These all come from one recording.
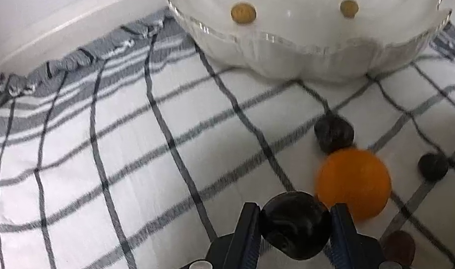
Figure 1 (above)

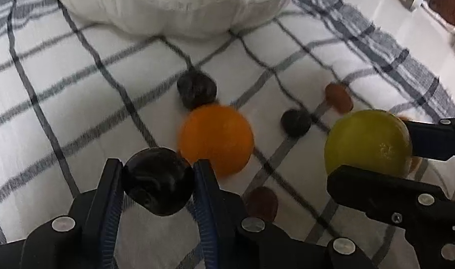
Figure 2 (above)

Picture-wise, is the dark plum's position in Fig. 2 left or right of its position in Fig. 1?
left
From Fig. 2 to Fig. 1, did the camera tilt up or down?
up
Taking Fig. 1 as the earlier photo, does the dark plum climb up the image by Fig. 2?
yes
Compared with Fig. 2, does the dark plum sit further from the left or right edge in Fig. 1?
left
